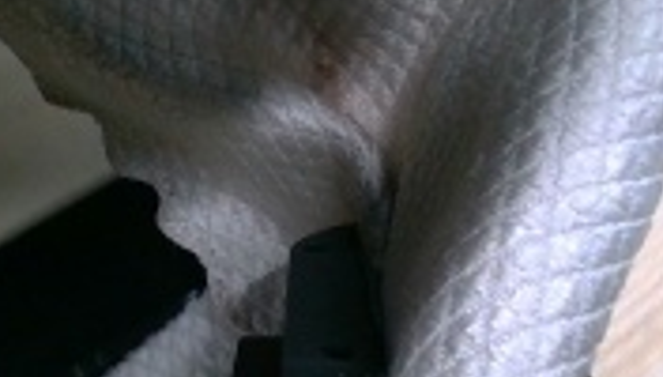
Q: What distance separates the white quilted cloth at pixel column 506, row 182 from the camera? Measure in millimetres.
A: 76
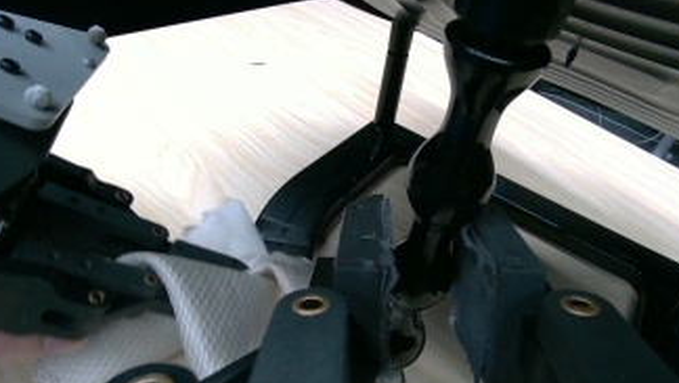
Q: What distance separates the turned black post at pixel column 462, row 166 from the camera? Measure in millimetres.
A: 83
